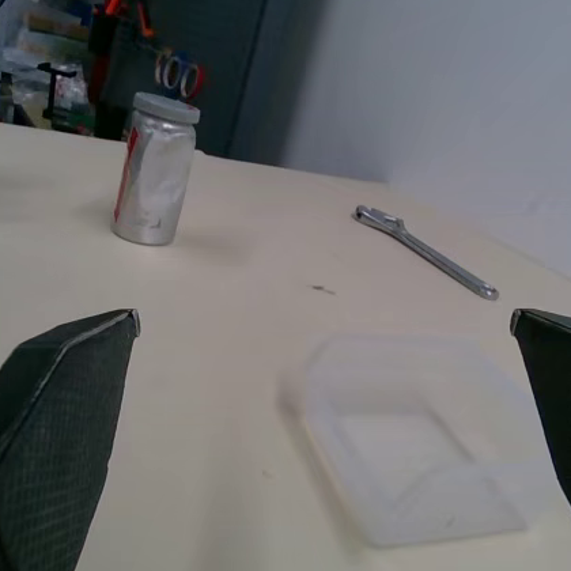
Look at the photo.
- the jar aperture needed (centimetres): 4.9
- sensor-to-jar distance (centimetres): 40.3
- the jar near 162,140 to the lid near 167,109 dist (centimetres): 2.3
- the jar size along longest axis (centimetres): 11.2
- the lid near 167,109 distance from lens (centimetres): 39.4
